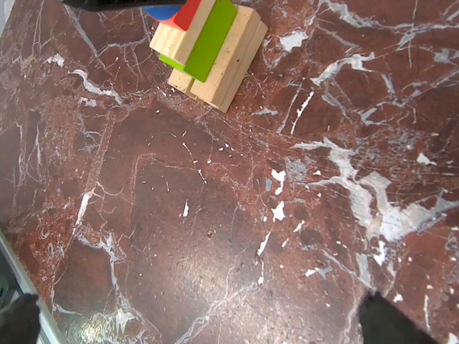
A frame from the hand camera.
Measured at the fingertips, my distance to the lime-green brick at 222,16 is 0.198 m.
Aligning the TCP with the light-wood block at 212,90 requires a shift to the right.
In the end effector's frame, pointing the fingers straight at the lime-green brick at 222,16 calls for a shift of 0.023 m to the right and 0.046 m up.
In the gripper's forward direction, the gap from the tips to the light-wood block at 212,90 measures 0.176 m.
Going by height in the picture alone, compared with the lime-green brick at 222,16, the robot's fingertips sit lower.
